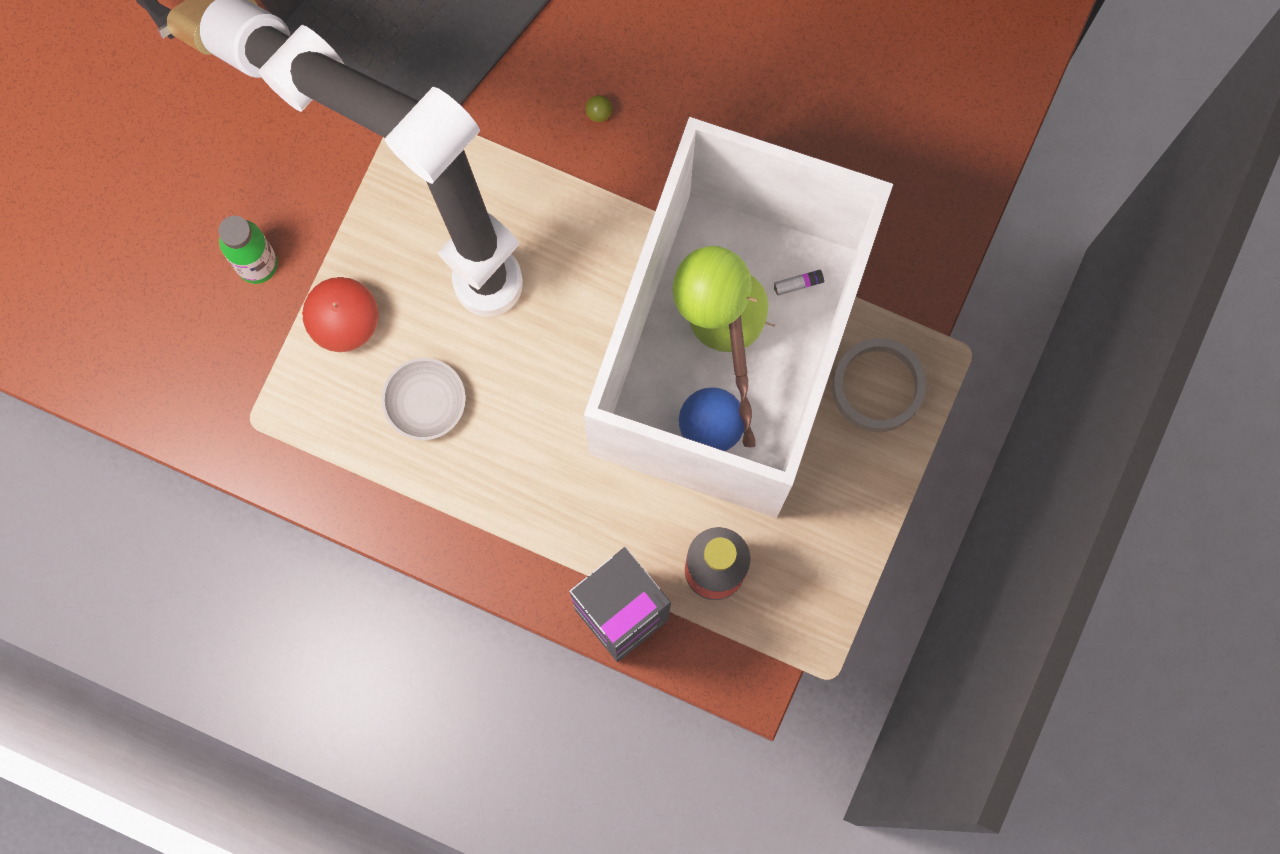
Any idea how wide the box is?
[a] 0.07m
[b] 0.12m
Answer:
a
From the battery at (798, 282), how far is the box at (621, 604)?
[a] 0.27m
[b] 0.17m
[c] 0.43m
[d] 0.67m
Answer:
c
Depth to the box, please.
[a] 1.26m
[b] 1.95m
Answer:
b
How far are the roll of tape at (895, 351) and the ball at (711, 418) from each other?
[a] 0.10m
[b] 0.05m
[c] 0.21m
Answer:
c
